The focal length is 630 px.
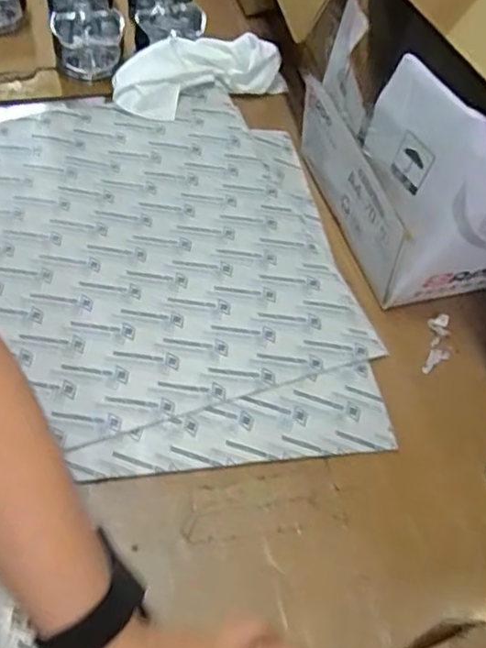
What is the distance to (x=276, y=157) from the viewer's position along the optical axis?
0.728 m

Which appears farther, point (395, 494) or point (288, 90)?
point (288, 90)

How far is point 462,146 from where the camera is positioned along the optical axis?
0.493 m

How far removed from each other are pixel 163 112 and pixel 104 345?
1.079 feet

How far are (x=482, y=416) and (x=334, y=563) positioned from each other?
19.0cm

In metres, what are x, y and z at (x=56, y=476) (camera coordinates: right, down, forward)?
(-0.102, 0.083, 0.328)

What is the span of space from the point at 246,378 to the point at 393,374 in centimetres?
13.6

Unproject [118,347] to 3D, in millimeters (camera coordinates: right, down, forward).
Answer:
(-110, 22, 549)

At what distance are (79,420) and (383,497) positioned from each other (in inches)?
10.01

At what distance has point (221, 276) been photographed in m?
0.614

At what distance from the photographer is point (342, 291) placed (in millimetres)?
626

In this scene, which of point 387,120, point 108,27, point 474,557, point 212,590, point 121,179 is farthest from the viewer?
point 108,27

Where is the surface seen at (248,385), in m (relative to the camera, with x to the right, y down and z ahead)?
(0.003, 0.055, 0.546)

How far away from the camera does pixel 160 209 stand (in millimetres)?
658

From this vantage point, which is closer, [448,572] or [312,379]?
[448,572]

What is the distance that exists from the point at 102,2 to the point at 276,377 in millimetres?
539

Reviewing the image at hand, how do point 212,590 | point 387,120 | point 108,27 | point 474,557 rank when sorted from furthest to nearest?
1. point 108,27
2. point 387,120
3. point 474,557
4. point 212,590

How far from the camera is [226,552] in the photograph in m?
0.466

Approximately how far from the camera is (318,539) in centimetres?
48.3

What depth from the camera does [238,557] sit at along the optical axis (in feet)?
1.525

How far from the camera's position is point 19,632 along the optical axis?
406mm

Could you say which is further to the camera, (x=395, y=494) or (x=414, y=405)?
(x=414, y=405)

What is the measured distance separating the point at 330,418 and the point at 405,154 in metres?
0.221
